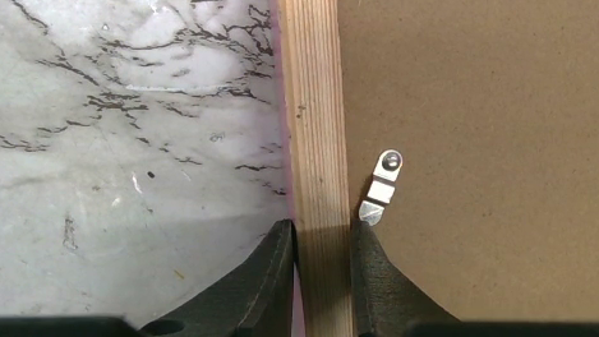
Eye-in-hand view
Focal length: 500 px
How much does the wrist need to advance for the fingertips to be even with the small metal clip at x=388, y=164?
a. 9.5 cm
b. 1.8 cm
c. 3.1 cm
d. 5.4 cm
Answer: b
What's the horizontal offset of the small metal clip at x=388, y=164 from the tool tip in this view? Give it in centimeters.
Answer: 2.0 cm right.
